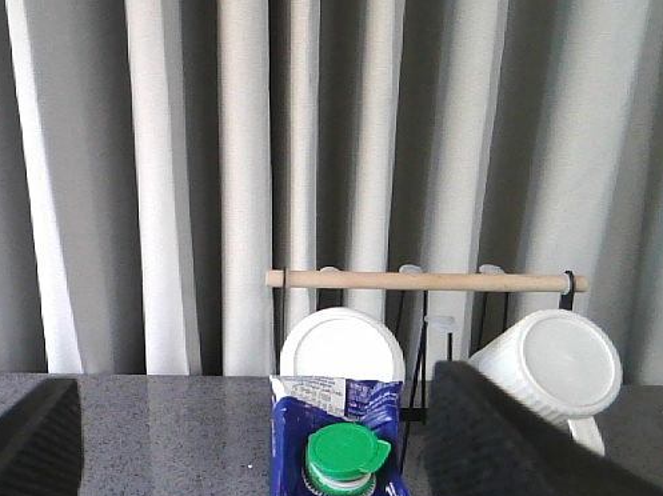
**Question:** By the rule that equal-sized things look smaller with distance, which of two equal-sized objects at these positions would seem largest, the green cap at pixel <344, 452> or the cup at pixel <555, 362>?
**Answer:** The green cap.

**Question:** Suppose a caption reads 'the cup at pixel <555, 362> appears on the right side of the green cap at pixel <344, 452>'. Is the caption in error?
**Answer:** No.

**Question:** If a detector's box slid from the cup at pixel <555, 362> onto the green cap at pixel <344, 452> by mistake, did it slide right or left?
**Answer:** Left.

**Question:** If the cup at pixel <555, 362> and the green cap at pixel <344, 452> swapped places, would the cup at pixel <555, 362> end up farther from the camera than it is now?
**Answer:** No.

